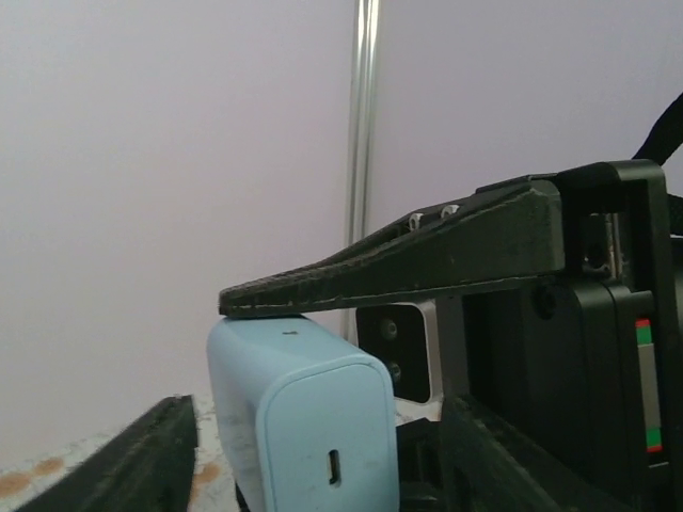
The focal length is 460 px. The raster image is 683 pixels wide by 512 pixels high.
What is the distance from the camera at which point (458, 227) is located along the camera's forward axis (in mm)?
102

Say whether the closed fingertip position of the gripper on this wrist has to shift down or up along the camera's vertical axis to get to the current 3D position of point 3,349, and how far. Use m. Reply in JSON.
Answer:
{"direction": "down", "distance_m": 0.064}

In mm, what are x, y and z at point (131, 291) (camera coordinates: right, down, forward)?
(-258, 44, 547)

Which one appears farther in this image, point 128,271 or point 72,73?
point 128,271

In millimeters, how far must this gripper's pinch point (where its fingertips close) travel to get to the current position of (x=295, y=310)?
26

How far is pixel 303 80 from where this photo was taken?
68.2 centimetres

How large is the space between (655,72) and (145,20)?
559 mm

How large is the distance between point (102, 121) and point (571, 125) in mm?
545

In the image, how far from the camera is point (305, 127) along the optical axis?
0.703m

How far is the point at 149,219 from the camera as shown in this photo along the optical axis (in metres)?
0.547

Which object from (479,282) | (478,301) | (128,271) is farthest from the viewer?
(128,271)

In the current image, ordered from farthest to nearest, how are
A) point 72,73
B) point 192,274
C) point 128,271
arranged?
point 192,274 > point 128,271 > point 72,73

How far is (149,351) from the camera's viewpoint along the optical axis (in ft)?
1.903

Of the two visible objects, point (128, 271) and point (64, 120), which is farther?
point (128, 271)

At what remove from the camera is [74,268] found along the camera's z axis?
0.494 meters

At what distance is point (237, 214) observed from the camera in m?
0.641

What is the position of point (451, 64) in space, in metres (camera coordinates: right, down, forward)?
(0.156, -0.273, 0.669)

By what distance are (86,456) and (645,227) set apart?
592 millimetres

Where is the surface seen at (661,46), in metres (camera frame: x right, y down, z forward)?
(0.336, -0.221, 0.509)

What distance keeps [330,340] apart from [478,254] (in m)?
0.037

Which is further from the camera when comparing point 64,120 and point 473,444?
point 64,120

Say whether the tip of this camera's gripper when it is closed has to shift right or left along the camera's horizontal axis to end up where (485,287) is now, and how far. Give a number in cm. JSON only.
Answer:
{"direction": "right", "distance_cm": 3.6}

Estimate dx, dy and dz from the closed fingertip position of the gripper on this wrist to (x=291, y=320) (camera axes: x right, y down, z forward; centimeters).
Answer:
(-0.6, -1.9, 1.3)

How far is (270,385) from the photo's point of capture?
8.0 cm

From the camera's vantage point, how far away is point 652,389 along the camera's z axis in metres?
0.105

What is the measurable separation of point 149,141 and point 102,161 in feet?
0.199

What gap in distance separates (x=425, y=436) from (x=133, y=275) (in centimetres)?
48.8
